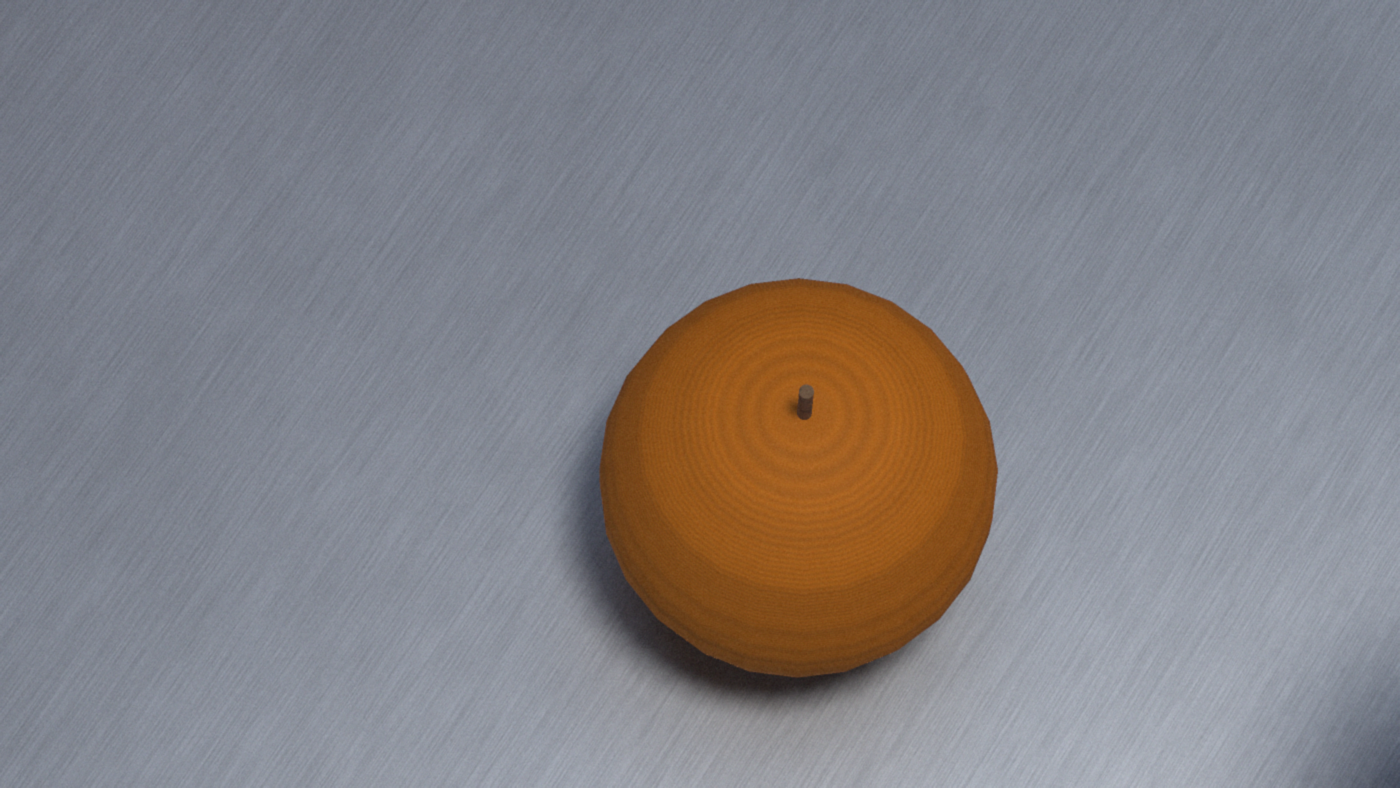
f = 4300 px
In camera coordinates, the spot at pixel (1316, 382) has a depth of seventy-nine centimetres.
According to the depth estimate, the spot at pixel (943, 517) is seventy-three centimetres from the camera.
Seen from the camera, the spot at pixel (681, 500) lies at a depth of seventy-three centimetres.
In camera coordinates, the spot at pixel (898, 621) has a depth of seventy-three centimetres.
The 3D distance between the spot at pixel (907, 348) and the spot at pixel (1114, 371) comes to seven centimetres.
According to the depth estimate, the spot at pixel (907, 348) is seventy-three centimetres from the camera.
